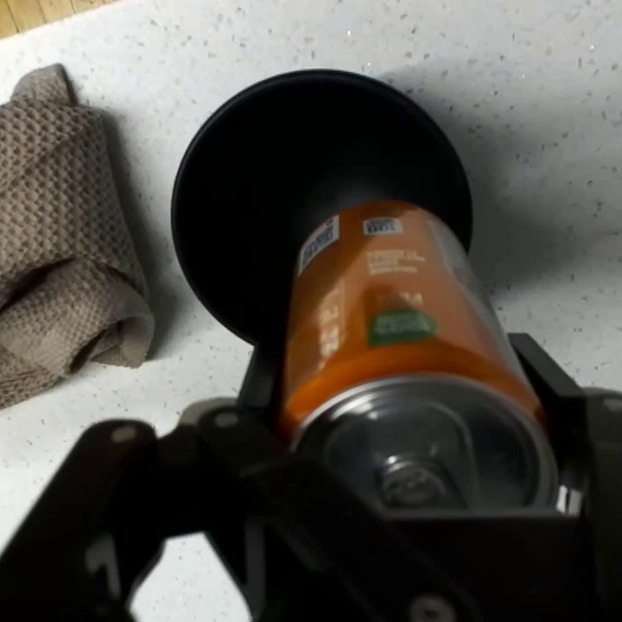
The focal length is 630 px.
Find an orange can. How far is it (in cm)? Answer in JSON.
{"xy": [409, 391], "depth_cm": 12.4}
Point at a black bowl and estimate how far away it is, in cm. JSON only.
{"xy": [320, 143], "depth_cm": 28.1}
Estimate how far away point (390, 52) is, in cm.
28.2
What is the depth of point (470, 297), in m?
0.154
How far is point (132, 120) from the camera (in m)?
0.310
